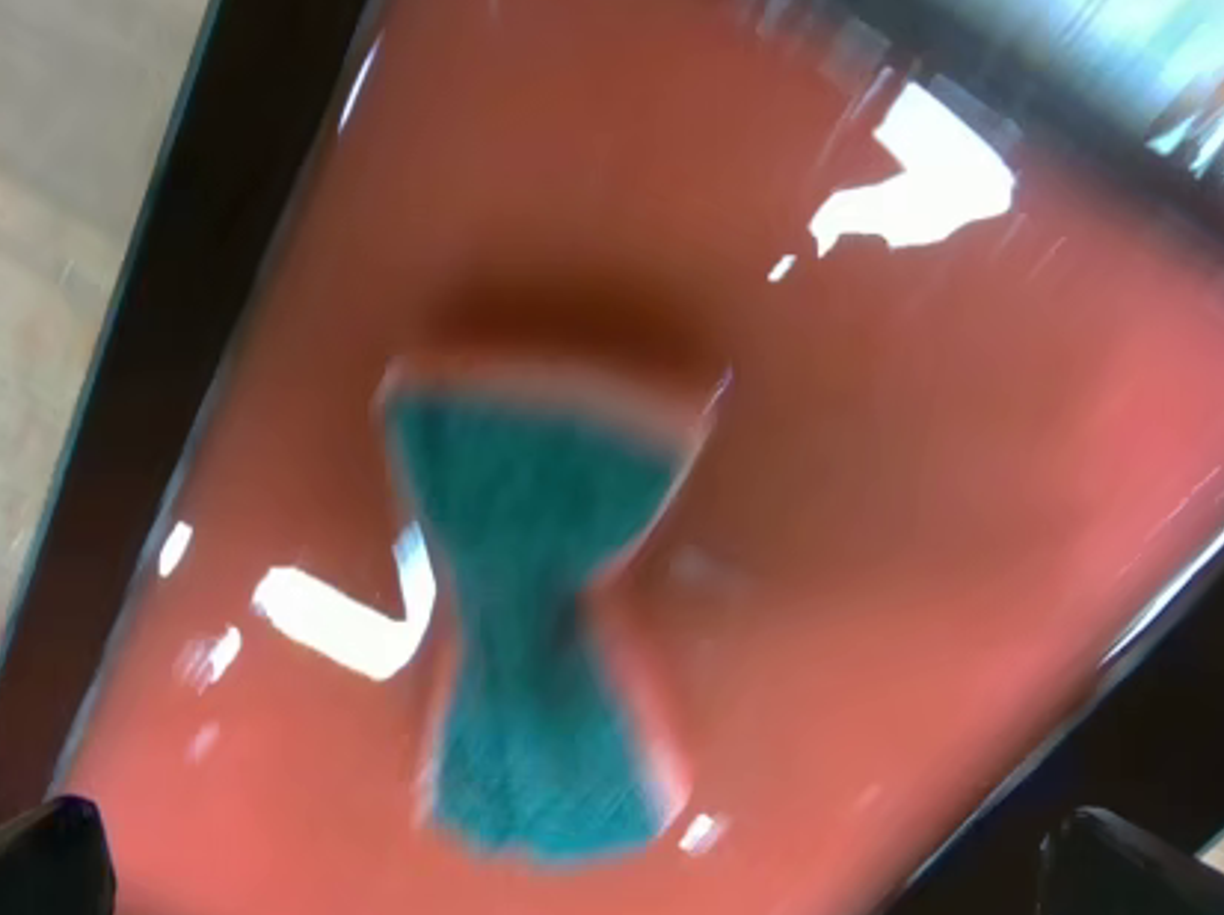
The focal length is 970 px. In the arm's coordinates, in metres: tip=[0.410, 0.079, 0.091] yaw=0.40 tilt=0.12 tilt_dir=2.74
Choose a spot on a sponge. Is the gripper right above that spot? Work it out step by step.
Sponge: at (537, 478)
Spot straight below the gripper: (608, 569)
Offset right in the picture ≈ -0.012 m
Offset up in the picture ≈ 0.016 m
Picture right, in the arm's axes = (cos(yaw), sin(yaw)) = (cos(0.40), sin(0.40)) = (0.921, 0.389)
Picture up, in the arm's axes = (-sin(yaw), cos(yaw)) = (-0.389, 0.921)
Move = offset right * picture right + offset up * picture up = -0.012 * (0.921, 0.389) + 0.016 * (-0.389, 0.921) = (-0.017, 0.010) m
Goal = tip + move = (0.410, 0.079) + (-0.017, 0.010) = (0.393, 0.089) m
Distance to move = sqrt((-0.017)^2 + 0.010^2) = 0.01972 m
Lined up (within 0.02 m)? 0.01972 < 0.02, so yes
